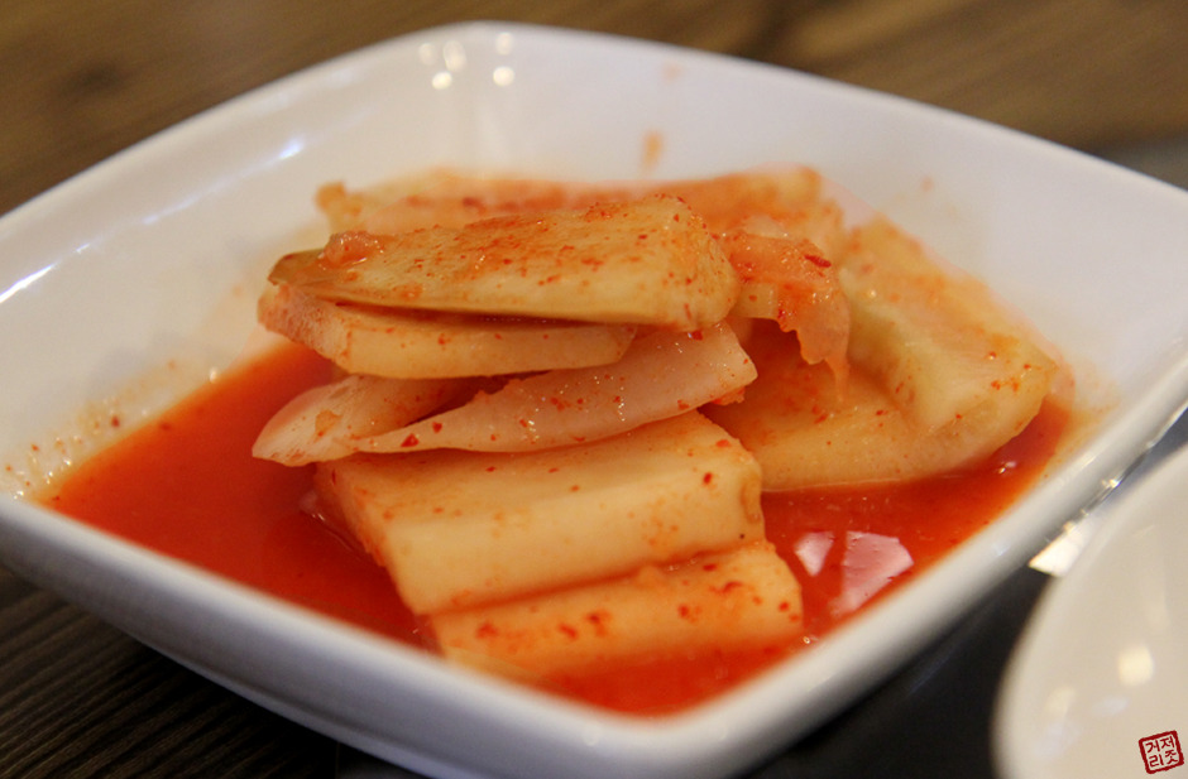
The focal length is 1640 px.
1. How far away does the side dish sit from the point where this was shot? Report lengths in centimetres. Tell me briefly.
Around 15.0 cm.
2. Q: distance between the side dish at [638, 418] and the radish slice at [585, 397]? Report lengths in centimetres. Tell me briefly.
0.5 cm
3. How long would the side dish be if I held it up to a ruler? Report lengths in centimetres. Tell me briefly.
around 9.2 cm
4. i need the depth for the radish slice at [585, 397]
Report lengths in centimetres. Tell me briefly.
About 15.1 cm from the camera.
